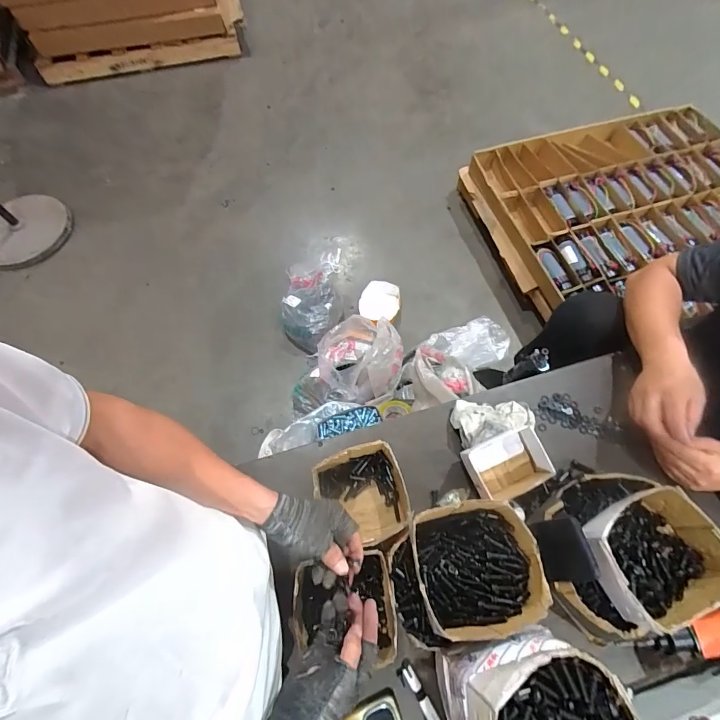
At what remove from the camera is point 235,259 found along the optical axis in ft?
5.778

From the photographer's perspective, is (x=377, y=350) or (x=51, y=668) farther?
(x=377, y=350)

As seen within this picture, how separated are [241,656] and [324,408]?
751 millimetres

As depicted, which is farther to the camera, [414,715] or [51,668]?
[414,715]

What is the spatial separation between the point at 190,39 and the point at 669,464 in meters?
2.519

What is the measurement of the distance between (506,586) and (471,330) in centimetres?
107.6

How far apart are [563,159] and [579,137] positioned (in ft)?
0.556

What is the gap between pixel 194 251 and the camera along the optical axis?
177.7 centimetres

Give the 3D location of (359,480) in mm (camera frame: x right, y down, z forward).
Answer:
(-1, 212, 689)

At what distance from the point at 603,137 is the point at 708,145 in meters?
0.446

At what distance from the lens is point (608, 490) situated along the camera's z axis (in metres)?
0.626

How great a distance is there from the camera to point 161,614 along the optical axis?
30.3 cm

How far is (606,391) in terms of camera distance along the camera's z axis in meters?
0.767

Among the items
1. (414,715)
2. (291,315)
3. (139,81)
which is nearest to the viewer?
(414,715)

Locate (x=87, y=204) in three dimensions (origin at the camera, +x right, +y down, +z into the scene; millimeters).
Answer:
(-1251, -711, 1800)

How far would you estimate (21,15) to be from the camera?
1.727 m

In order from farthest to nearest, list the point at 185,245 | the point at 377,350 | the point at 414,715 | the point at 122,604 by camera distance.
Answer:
the point at 185,245
the point at 377,350
the point at 414,715
the point at 122,604

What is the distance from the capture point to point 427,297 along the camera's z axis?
1654 millimetres

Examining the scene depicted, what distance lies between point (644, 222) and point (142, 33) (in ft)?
7.930

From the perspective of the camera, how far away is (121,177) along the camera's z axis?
1.845 m

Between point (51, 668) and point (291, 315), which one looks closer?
point (51, 668)

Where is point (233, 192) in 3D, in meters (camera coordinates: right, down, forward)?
(-0.579, -0.765, 1.795)

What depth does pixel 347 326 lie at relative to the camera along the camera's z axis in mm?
1340
